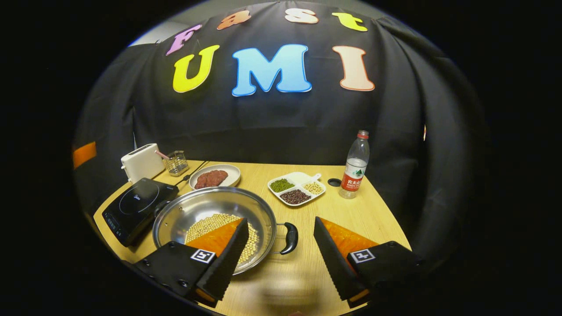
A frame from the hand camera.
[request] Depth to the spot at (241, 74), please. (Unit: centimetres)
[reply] 51.1 cm
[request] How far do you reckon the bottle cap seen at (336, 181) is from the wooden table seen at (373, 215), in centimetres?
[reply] 21.6 cm
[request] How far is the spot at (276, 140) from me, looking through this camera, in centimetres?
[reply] 64.1 cm
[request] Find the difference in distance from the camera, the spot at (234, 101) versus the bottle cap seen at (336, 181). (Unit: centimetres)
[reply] 7.7 cm
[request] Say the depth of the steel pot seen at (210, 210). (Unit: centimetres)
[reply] 32.5 cm
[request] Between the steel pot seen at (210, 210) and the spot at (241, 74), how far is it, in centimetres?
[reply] 62.8 cm
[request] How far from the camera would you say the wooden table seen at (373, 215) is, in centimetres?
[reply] 30.5 cm
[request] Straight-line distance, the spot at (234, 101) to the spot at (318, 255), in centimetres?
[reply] 70.6 cm
